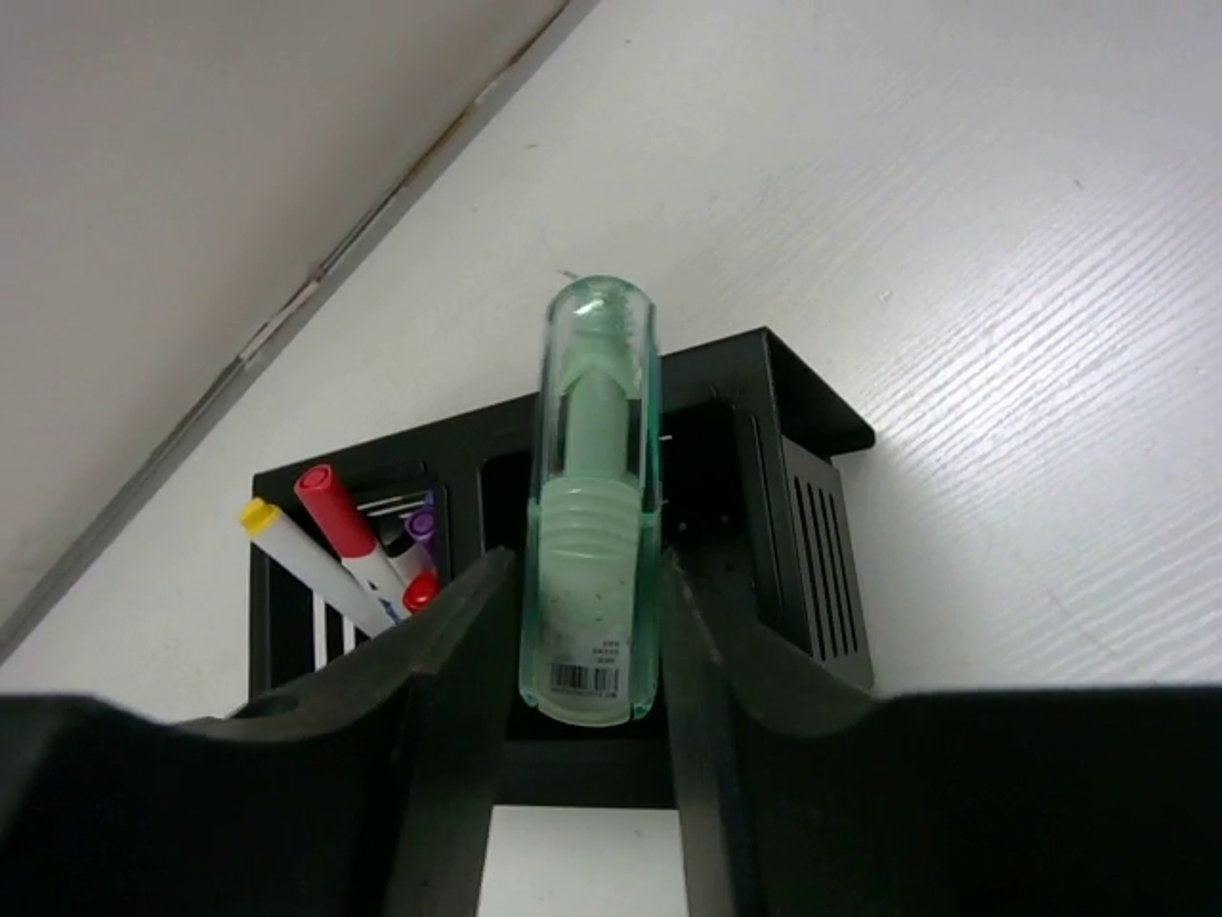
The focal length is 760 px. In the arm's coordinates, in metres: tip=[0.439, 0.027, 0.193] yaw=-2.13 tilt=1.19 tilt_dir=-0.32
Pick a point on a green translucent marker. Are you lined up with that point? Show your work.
Green translucent marker: pixel (594, 442)
Going straight down, the gripper lands at: (588, 561)
Error right in the image ≈ 0.009 m
Error up in the image ≈ 0.020 m
Image right, in the arm's axes = (cos(yaw), sin(yaw)) = (cos(-2.13), sin(-2.13)) = (-0.531, -0.848)
Image up, in the arm's axes = (-sin(yaw), cos(yaw)) = (0.848, -0.531)
Move = error right × image right + error up × image up = 0.009 × (-0.531, -0.848) + 0.020 × (0.848, -0.531) = (0.012, -0.018) m
Target = tip + move = (0.439, 0.027) + (0.012, -0.018) = (0.451, 0.009) m
Length of the move = √(0.012² + (-0.018)²) = 0.022 m
Lined up (within 0.02 m)? 0.022 ≥ 0.02, so no
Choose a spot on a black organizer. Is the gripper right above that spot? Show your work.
Black organizer: pixel (802, 516)
Going straight down, the gripper lands at: (588, 561)
Error right in the image ≈ 0.027 m
Error up in the image ≈ 0.013 m
Image right, in the arm's axes = (cos(yaw), sin(yaw)) = (cos(-2.13), sin(-2.13)) = (-0.531, -0.848)
Image up, in the arm's axes = (-sin(yaw), cos(yaw)) = (0.848, -0.531)
Move = error right × image right + error up × image up = 0.027 × (-0.531, -0.848) + 0.013 × (0.848, -0.531) = (-0.003, -0.030) m
Target = tip + move = (0.439, 0.027) + (-0.003, -0.030) = (0.436, -0.003) m
Length of the move = √((-0.003)² + (-0.030)²) = 0.030 m
Lined up (within 0.02 m)? 0.030 ≥ 0.02, so no
